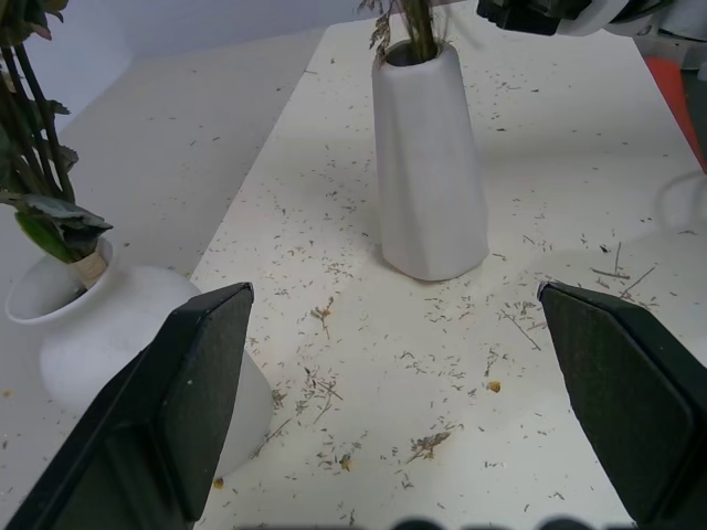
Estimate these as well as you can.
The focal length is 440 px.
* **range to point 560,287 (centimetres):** 9.4
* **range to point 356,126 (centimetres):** 46.4
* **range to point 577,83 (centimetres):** 42.5
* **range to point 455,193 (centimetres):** 24.9
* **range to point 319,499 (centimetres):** 22.1
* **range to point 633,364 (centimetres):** 7.0
